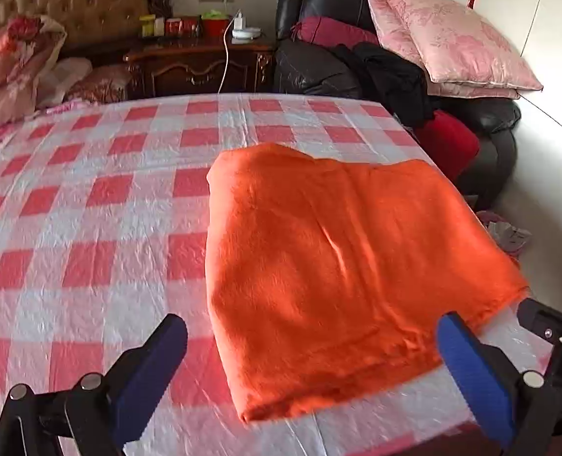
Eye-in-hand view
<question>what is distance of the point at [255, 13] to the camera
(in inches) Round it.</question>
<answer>43</answer>
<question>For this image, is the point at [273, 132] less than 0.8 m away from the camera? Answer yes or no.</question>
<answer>Yes</answer>
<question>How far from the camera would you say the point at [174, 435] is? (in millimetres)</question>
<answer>154</answer>
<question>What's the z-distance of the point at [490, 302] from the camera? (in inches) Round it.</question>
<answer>9</answer>
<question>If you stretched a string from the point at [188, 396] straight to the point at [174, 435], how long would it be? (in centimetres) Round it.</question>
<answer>3</answer>
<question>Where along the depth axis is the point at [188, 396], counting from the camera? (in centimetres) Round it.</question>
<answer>17</answer>
